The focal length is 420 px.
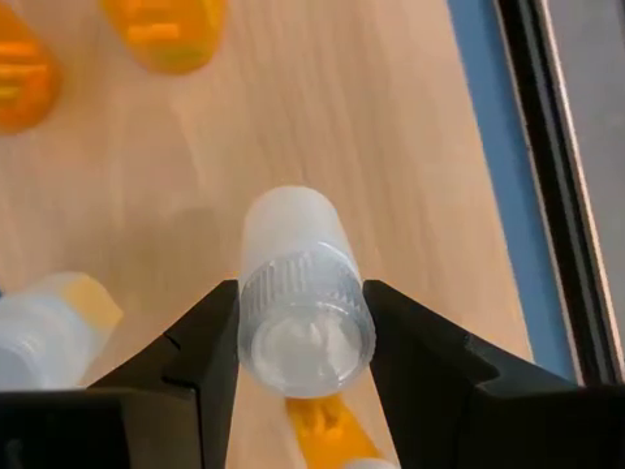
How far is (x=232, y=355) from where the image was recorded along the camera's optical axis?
0.086m

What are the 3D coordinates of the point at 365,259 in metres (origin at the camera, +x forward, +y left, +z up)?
(0.175, -0.021, -0.010)

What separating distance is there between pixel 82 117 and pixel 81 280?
0.059m

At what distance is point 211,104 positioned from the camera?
0.157 meters

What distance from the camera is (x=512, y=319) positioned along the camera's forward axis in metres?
0.191

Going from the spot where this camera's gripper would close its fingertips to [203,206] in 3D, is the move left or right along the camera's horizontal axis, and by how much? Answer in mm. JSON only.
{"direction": "left", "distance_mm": 41}

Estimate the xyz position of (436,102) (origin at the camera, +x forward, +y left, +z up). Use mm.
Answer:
(178, -50, 54)

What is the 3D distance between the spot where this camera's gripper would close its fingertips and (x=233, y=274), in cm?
6.1

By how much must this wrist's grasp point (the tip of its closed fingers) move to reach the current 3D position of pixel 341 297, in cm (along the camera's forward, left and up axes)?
(-1.7, -0.6, 0.4)

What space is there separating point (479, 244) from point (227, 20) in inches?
5.34

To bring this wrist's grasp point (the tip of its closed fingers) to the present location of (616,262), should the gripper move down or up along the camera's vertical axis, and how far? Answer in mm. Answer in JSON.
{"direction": "down", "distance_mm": 70}

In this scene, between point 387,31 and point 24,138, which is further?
point 387,31

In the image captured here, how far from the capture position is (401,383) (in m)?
0.084

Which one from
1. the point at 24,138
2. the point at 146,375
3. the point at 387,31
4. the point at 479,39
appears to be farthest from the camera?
the point at 479,39

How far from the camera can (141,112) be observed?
151 millimetres

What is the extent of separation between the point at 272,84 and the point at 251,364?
4.37 inches

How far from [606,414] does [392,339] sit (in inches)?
1.87

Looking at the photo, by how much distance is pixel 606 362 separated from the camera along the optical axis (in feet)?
1.212

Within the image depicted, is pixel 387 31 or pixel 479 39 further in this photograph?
pixel 479 39

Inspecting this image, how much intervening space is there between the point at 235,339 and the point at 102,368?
0.095 meters

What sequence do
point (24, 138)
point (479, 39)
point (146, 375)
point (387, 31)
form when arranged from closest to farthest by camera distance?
point (146, 375)
point (24, 138)
point (387, 31)
point (479, 39)

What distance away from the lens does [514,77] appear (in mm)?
351

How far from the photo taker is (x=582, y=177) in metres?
0.356

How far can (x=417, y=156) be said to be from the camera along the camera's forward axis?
0.583 ft

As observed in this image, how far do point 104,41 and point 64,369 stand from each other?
0.374ft

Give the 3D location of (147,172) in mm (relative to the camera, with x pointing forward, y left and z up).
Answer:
(153, 62, 23)

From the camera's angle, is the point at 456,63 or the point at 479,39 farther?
the point at 479,39
